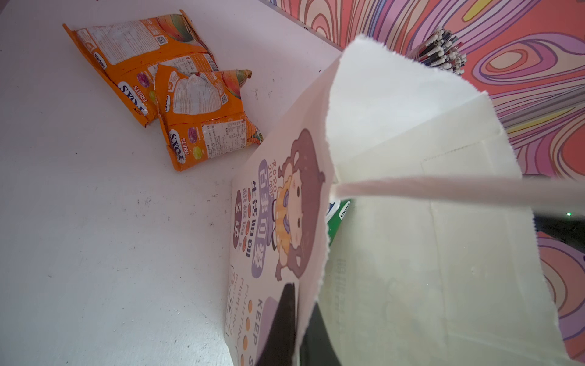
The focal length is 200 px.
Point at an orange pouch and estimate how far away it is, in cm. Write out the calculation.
Position in the image: (208, 127)
Opposite edges: (159, 120), (242, 105)
Apparent span = √((242 - 159)² + (120 - 105)²) = 84 px
Real span ≈ 10.7 cm
Distance = focal length · real span / apparent span = 200 · 10.7 / 84 = 25.5 cm
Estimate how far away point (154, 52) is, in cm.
27.4
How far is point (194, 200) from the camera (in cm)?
28.7
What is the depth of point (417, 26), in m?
0.481
